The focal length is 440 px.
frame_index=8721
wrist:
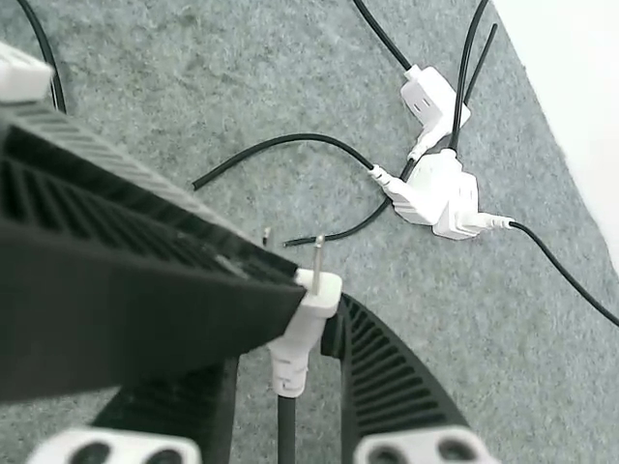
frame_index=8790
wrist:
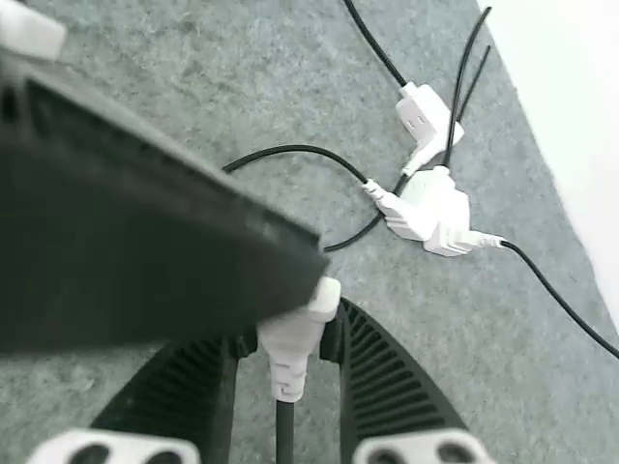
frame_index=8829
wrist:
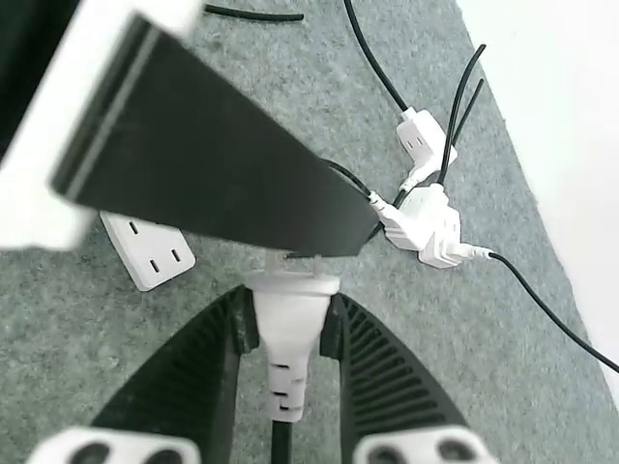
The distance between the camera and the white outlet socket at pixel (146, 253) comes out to 234 mm.
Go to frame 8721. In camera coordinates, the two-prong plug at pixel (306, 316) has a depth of 116 mm.
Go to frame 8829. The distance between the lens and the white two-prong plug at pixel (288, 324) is 125 mm.
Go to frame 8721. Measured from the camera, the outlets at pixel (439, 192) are 311 mm away.
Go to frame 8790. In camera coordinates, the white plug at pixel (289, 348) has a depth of 123 mm.
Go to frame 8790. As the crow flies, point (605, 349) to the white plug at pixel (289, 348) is 441 mm.
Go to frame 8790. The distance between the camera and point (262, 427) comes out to 249 mm.
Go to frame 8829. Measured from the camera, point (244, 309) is 121 mm away.
